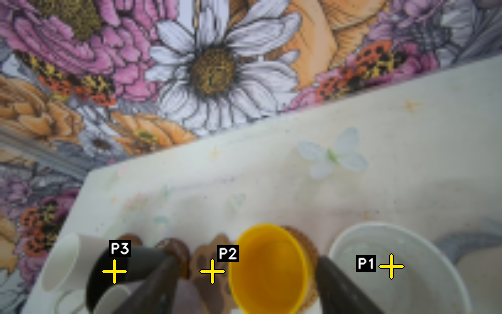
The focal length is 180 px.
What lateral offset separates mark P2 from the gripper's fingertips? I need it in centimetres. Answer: left by 5.4
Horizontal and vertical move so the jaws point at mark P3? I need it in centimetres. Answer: left by 20.7 / down by 17.8
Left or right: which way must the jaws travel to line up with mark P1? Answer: right
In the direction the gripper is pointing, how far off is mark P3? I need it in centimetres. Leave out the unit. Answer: 11.9
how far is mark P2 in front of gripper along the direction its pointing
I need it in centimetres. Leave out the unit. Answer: 12.6
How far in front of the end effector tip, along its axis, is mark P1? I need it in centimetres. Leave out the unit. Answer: 7.1
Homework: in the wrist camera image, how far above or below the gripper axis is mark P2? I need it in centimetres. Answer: down by 19.1
